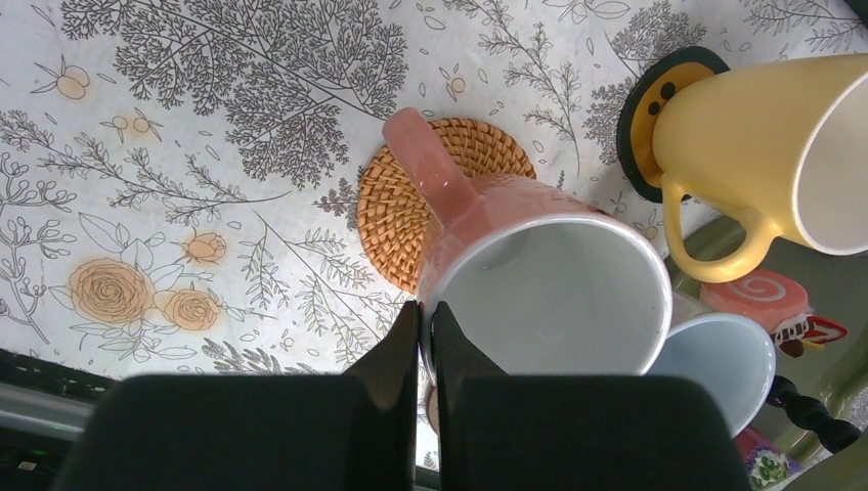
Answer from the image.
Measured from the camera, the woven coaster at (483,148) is 23.5 cm away.
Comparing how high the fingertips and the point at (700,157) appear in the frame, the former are lower.
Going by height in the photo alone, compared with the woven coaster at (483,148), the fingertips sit lower.
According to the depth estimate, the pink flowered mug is 18.3 cm from the camera.
